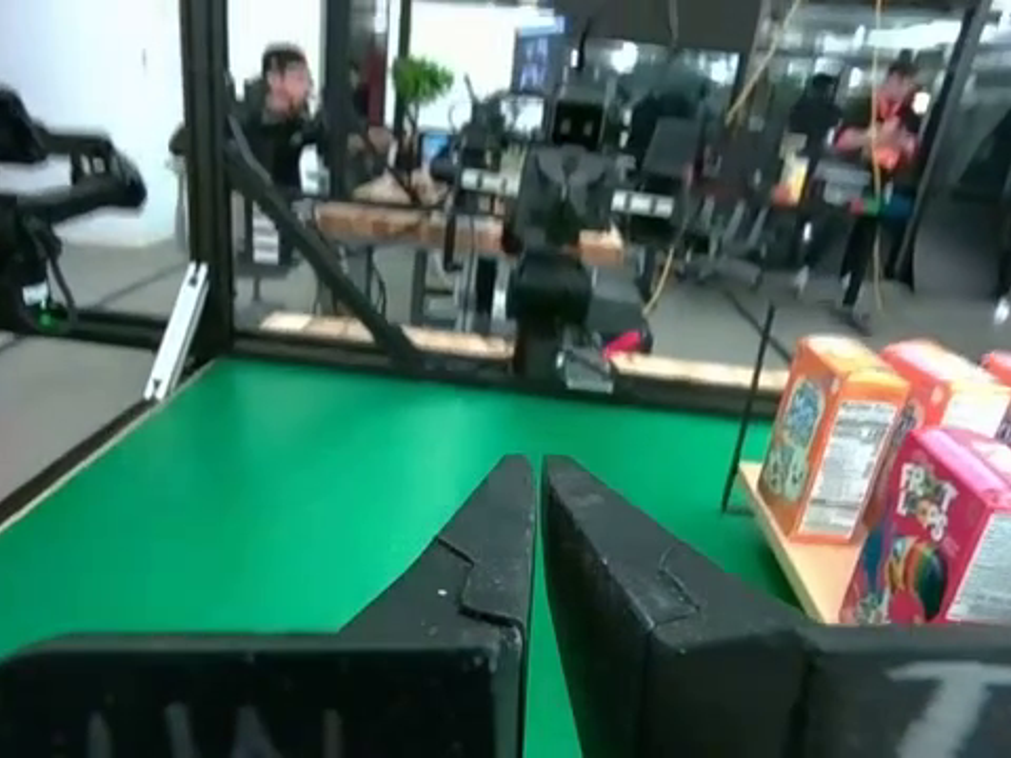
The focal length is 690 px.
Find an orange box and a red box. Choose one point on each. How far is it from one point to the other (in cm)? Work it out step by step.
Orange box: pixel (841, 403), depth ≈ 41.0 cm
Red box: pixel (978, 527), depth ≈ 28.2 cm
Offset in the image plane ≈ 4.8 cm
Depth offset = 41.0 - 28.2 = 12.8 cm
Total distance = sqrt(offset in the image plane^2 + depth offset^2) = sqrt(4.8^2 + 12.8^2) = 13.7 cm
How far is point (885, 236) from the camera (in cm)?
441.7
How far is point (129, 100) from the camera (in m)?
3.784
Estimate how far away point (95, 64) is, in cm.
365.9
